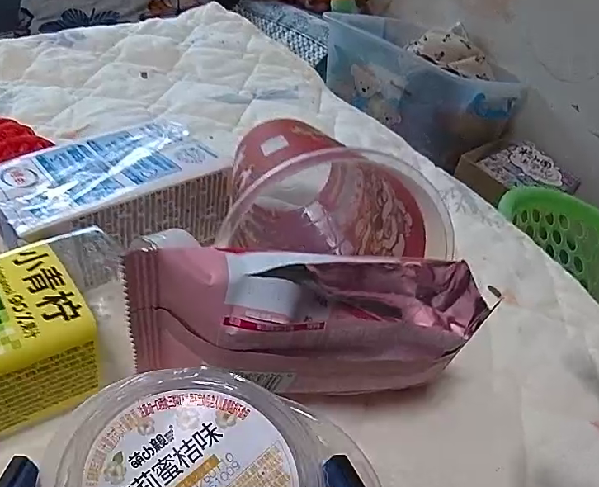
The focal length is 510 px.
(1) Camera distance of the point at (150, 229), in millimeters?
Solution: roughly 217 mm
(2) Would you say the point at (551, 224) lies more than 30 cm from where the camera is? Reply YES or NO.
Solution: YES
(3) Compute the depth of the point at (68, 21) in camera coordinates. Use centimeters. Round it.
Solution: roughly 126 cm
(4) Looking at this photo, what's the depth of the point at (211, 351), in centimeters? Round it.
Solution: roughly 14 cm
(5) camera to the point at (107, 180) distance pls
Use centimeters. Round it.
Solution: roughly 21 cm
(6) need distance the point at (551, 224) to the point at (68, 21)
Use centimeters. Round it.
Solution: roughly 132 cm
